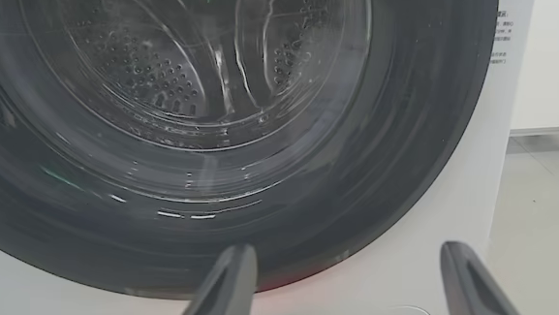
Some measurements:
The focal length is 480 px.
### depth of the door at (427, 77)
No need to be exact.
That's 33cm.

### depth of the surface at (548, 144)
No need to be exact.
That's 120cm.

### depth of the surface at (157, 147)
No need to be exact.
That's 45cm.

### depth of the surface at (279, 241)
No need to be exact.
That's 39cm.

